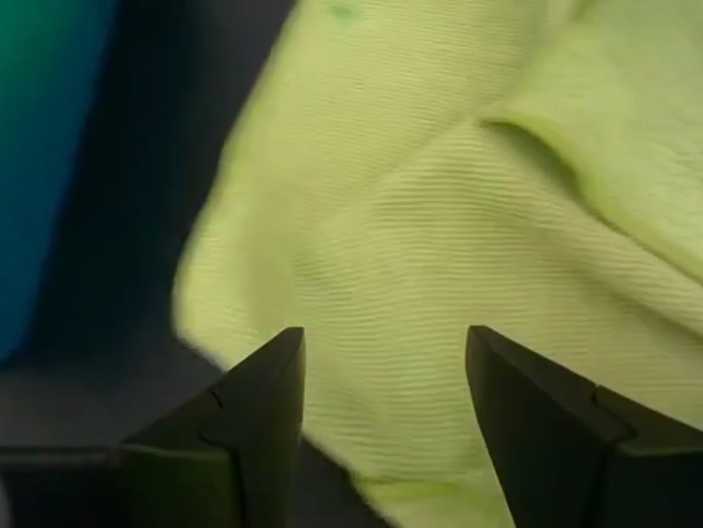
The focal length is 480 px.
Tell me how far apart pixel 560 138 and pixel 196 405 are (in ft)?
0.418

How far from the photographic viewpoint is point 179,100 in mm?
200

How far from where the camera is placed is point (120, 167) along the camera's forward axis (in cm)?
19.4

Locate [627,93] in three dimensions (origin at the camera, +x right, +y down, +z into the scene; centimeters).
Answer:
(8.8, -5.5, 15.2)

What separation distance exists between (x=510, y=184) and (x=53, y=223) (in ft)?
0.576

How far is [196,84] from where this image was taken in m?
0.201

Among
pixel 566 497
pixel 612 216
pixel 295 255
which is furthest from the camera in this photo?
pixel 295 255

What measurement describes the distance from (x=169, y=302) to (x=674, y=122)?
179 millimetres

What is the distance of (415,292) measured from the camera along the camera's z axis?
14.5cm

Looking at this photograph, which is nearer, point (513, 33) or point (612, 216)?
point (612, 216)

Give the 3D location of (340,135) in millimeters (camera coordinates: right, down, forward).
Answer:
(-4, -46, 171)

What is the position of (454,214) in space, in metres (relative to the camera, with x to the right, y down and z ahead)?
(0.032, -0.015, 0.146)

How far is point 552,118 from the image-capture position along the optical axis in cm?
14.6

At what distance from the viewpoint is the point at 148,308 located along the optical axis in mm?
173

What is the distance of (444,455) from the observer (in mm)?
132

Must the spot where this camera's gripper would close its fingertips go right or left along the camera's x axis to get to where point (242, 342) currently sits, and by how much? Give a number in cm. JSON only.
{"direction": "left", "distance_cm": 4.2}

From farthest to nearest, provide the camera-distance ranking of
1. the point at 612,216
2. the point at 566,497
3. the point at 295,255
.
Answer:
the point at 295,255
the point at 612,216
the point at 566,497

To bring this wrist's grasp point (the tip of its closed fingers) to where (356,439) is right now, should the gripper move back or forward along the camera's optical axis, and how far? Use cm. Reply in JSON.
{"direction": "forward", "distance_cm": 2.6}

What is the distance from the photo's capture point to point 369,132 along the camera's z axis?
0.169 meters

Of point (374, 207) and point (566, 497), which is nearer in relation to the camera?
point (566, 497)

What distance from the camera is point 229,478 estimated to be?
0.186 ft

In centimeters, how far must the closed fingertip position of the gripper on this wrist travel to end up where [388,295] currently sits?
3.8

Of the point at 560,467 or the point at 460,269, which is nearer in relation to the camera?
the point at 560,467

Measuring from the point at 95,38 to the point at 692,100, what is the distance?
0.763 feet

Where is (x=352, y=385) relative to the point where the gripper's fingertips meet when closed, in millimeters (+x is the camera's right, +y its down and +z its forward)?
(-8, 16, 30)

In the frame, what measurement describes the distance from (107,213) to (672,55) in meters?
0.212

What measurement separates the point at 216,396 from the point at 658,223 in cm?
13.0
